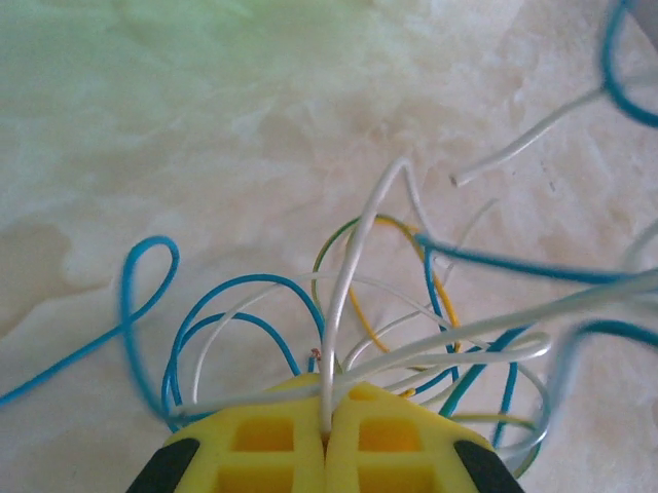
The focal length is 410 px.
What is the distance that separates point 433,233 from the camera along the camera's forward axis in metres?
0.186

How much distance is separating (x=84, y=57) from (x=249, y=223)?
8.1 centimetres

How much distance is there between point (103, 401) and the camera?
0.358ft

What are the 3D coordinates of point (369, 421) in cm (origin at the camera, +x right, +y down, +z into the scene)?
(0.8, 3.0, 7.1)

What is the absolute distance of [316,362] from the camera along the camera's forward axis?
0.453ft

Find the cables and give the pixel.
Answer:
(421, 345)

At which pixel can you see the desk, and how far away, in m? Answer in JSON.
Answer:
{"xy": [206, 123], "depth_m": 0.152}

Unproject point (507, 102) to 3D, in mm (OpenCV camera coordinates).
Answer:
(117, -94, 255)

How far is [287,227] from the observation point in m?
0.153

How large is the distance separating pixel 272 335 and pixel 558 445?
14.0 centimetres

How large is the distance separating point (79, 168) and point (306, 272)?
0.082 metres

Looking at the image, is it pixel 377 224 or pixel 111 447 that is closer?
pixel 111 447

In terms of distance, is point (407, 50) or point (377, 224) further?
point (407, 50)

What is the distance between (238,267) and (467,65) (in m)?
0.201

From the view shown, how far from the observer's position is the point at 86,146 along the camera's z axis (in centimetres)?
12.9

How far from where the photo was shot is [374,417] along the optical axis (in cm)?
7.2

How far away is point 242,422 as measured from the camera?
2.78 inches

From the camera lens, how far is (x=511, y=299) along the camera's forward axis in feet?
0.639

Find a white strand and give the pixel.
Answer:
(337, 297)

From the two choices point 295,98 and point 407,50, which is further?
point 407,50
